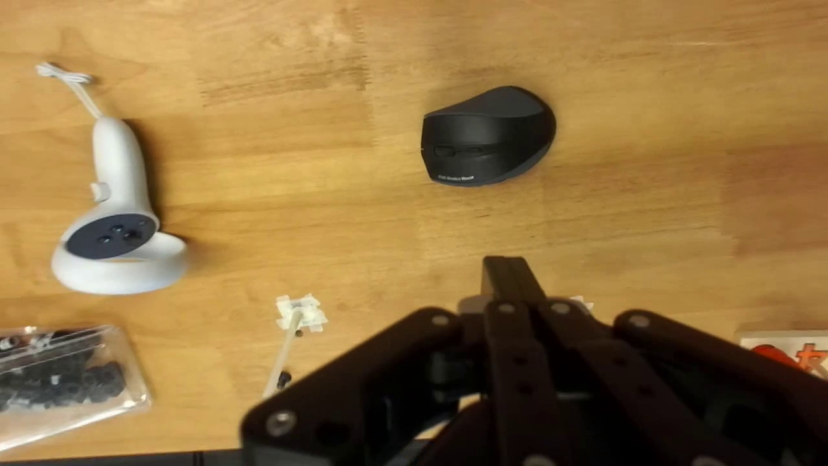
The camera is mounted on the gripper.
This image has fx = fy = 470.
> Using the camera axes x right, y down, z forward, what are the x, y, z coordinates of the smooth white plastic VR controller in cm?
(-20.9, 2.7, 36.5)
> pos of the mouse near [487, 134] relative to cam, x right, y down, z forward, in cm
(5.3, -7.4, 34.9)
